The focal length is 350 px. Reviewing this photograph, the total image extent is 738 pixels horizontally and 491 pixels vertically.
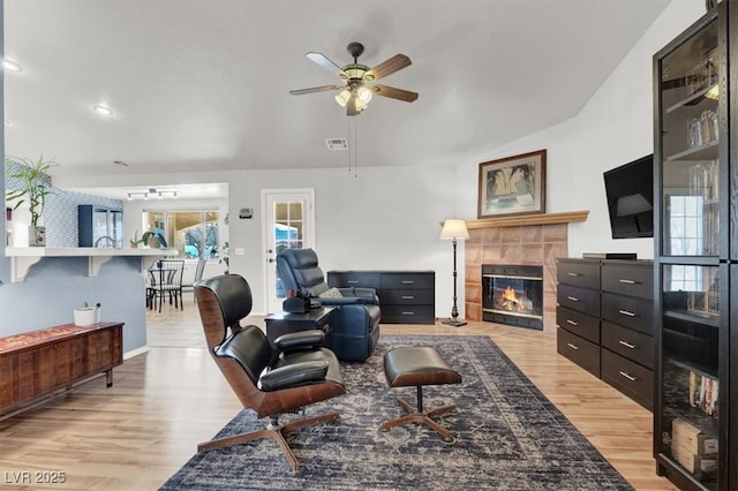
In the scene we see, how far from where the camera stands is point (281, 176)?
19.3 ft

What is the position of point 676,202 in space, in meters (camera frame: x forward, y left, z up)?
(1.81, -1.58, 0.22)

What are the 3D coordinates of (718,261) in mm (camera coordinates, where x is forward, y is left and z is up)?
(1474, -1462, -65)

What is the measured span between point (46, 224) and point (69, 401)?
6.15 meters

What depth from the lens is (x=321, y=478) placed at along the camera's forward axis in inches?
67.9

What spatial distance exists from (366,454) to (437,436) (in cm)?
46

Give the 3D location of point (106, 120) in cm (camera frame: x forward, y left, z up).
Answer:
(452, 336, 160)

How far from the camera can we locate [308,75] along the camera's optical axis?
3592 millimetres

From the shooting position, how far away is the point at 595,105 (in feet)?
12.6

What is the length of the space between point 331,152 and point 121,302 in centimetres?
328

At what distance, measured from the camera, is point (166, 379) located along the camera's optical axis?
122 inches

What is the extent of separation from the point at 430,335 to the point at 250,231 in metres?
3.41

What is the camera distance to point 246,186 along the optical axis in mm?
5949

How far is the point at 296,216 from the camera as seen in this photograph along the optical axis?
593 cm

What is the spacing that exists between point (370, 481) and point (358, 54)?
3.17 meters

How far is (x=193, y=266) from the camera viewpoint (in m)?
8.41

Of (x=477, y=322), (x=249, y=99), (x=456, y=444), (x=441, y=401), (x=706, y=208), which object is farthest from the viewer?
(x=477, y=322)

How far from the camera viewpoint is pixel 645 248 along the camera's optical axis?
294cm

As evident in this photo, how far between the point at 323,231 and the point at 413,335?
7.68 ft

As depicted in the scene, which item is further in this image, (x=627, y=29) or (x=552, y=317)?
(x=552, y=317)

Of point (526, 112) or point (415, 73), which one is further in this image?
point (526, 112)

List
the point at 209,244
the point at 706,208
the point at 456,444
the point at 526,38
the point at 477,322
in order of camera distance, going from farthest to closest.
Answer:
the point at 209,244
the point at 477,322
the point at 526,38
the point at 456,444
the point at 706,208
